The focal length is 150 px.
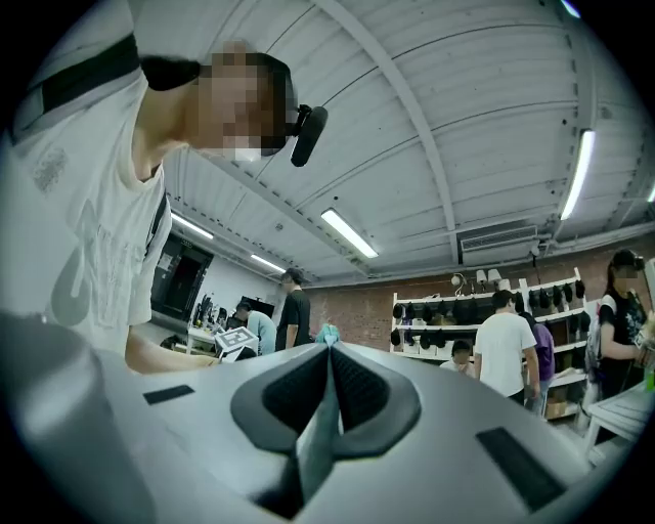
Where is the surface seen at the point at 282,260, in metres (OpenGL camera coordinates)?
(-1.401, 0.179, -4.433)

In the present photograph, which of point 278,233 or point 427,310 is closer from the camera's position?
point 427,310

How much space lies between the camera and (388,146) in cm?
132.5

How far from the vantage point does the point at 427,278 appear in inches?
114.85

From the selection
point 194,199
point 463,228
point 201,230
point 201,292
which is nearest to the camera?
point 463,228

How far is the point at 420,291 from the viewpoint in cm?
292.2

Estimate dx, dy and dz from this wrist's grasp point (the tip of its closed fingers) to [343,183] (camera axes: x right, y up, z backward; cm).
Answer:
(17.7, 114.4, -177.3)

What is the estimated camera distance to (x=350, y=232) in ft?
6.996

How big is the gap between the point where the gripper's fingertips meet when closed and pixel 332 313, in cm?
434.2

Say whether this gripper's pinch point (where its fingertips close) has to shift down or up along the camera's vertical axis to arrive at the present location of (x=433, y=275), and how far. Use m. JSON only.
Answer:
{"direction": "down", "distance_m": 0.139}

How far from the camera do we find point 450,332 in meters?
1.849

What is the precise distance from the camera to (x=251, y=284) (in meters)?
5.007

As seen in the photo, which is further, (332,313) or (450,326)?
(332,313)

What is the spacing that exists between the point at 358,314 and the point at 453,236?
8.730 ft

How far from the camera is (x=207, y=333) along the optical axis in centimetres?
161.7

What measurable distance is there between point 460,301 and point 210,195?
4.633 meters

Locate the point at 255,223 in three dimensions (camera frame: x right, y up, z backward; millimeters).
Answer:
(-1603, 917, -3037)

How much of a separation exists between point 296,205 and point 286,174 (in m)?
0.577

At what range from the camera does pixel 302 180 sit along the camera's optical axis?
6.344 feet

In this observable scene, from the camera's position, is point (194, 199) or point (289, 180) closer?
point (289, 180)

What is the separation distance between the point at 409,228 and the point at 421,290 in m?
1.375

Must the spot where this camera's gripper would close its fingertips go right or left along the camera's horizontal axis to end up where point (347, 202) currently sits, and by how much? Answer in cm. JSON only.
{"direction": "right", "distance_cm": 25.6}

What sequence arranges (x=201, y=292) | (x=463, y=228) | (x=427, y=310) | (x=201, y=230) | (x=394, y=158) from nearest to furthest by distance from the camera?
1. (x=394, y=158)
2. (x=463, y=228)
3. (x=427, y=310)
4. (x=201, y=230)
5. (x=201, y=292)

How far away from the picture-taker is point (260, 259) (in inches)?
153.53

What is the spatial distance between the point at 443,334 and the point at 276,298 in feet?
17.214

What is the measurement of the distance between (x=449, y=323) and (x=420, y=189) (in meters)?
1.911

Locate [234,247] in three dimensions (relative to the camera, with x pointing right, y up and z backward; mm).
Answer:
(-2791, 567, -4067)
